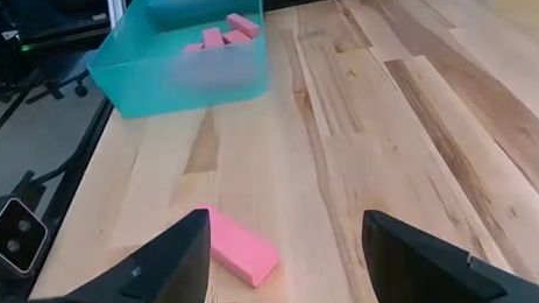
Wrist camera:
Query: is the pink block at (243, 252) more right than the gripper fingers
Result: No.
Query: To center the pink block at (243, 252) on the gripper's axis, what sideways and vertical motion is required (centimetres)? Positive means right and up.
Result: -2.2, -8.7
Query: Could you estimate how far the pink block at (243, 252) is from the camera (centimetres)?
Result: 24.6
